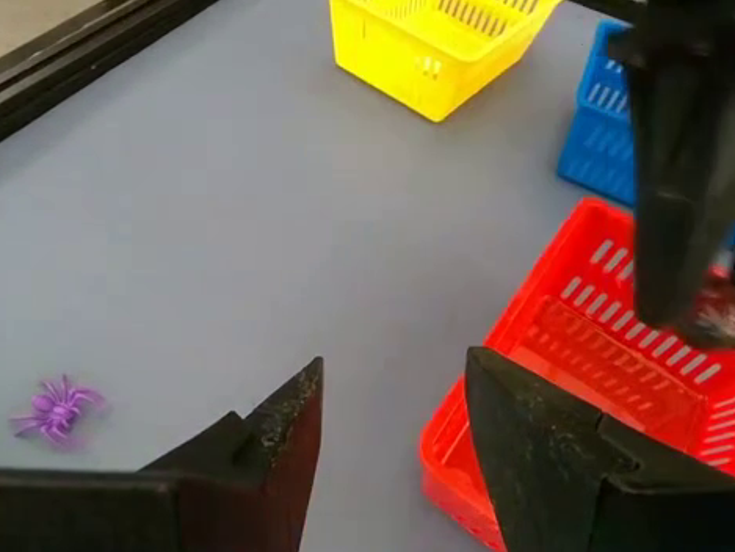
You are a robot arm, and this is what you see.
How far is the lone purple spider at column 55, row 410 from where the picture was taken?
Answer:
approximately 7.4 inches
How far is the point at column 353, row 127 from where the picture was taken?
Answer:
approximately 12.8 inches
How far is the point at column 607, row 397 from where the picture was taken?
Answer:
approximately 9.4 inches
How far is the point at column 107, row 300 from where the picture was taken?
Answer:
approximately 8.8 inches
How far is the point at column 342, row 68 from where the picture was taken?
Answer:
approximately 14.3 inches
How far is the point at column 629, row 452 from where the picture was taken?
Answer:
approximately 2.4 inches
